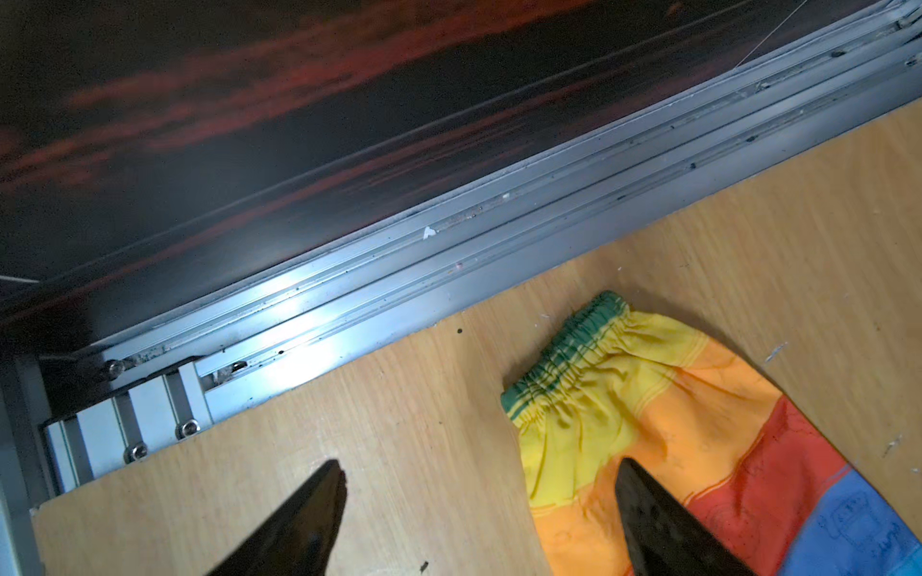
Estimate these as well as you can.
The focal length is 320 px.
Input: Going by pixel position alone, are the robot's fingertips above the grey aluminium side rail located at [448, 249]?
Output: No.
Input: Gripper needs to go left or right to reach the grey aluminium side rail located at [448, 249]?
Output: My answer: left.
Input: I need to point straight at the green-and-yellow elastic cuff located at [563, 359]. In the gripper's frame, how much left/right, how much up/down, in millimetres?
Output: Move the gripper 58 millimetres to the right and 33 millimetres down.
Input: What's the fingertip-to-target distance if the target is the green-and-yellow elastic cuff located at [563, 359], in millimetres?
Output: I'd put it at 112 millimetres.
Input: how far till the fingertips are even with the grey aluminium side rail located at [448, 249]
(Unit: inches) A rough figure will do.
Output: 5 inches along the approach axis.
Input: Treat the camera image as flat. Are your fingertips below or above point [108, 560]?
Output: In the camera image, the fingertips are above point [108, 560].
